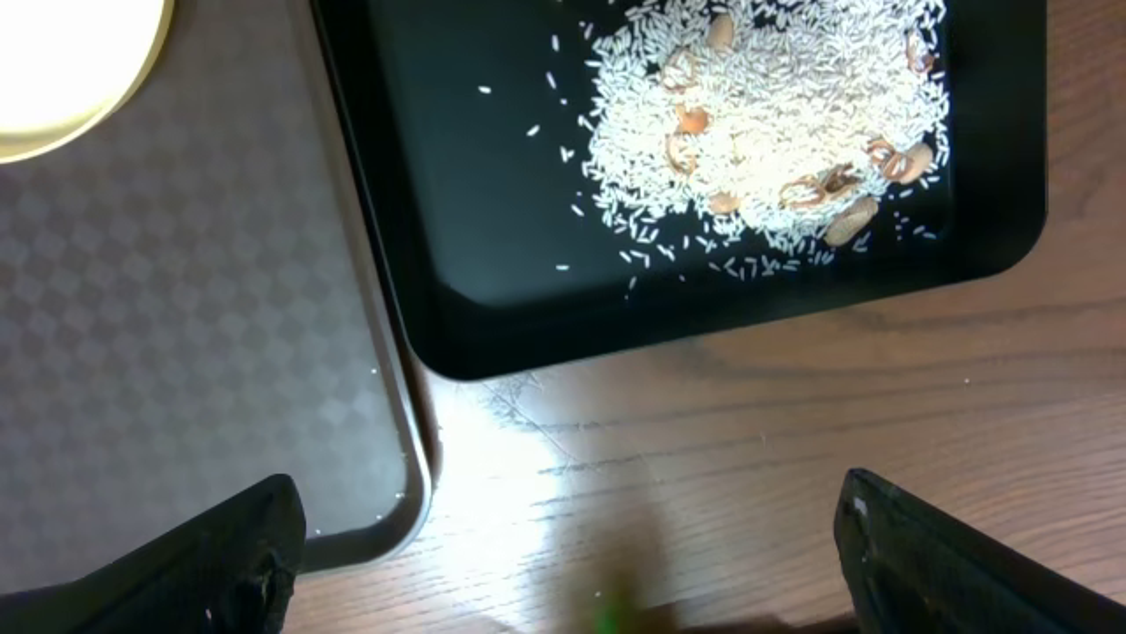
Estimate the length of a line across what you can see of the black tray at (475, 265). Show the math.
True size ~ 29.0 cm
Edge pixels: (358, 190), (1045, 190)
Size in the image = 1045 - 358 = 687 px
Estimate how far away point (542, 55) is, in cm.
25.2
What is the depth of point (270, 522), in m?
0.088
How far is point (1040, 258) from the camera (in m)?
0.282
